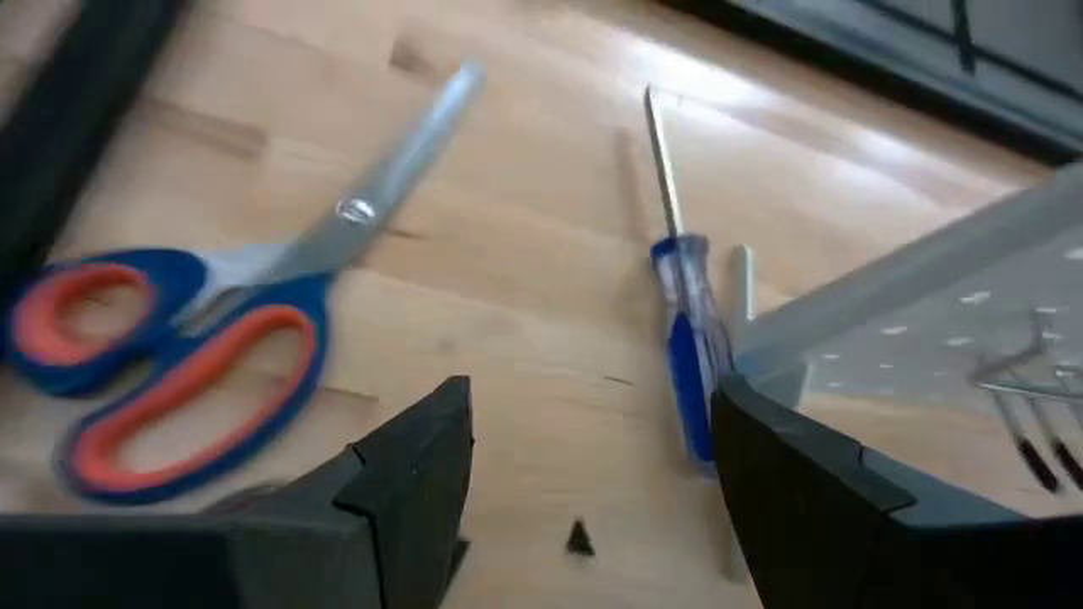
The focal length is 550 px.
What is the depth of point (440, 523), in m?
0.08
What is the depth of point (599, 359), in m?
0.22
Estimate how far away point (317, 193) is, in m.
0.20
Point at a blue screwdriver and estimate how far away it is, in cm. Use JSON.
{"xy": [698, 340], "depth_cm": 21.8}
